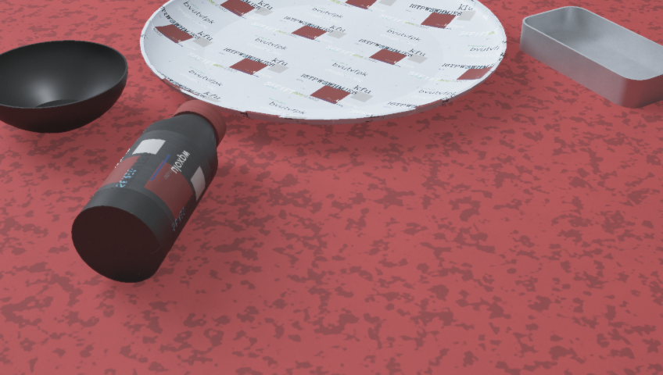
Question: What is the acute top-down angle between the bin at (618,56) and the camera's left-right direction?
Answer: 59 degrees

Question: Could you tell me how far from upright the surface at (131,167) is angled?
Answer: 81 degrees

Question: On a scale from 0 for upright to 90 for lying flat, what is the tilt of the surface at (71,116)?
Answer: 23 degrees

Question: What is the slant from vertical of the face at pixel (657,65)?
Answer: 0 degrees

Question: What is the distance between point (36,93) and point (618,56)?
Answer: 39.2cm

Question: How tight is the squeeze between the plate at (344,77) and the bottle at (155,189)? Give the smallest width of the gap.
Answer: 2.5cm

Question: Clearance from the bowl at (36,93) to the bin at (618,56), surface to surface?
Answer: 27.3cm

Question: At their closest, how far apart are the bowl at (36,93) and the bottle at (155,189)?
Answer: 4.5cm

